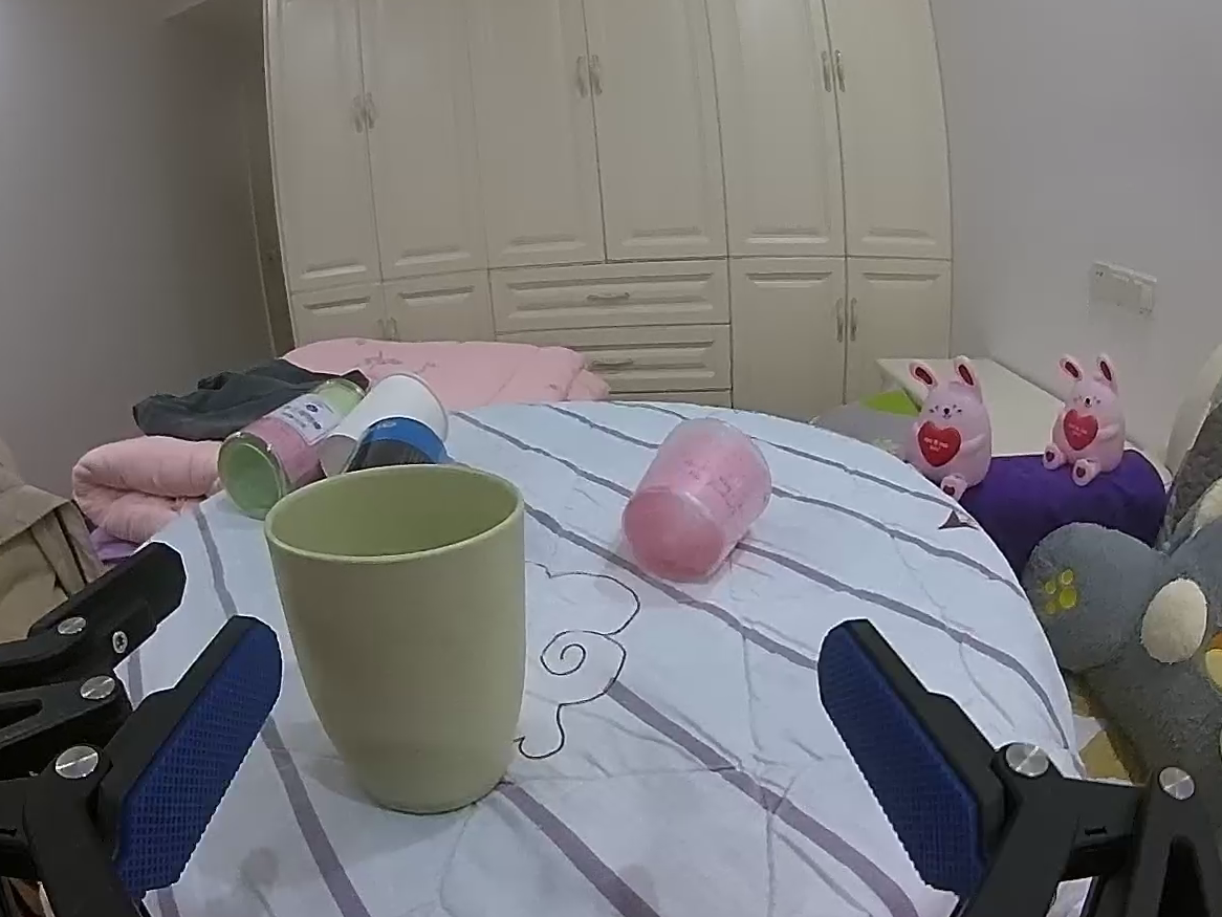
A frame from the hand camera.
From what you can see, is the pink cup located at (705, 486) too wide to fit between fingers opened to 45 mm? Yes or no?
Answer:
Yes.
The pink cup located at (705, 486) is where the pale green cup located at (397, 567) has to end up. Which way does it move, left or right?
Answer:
Right.
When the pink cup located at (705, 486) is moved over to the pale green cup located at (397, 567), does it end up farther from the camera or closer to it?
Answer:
Closer.
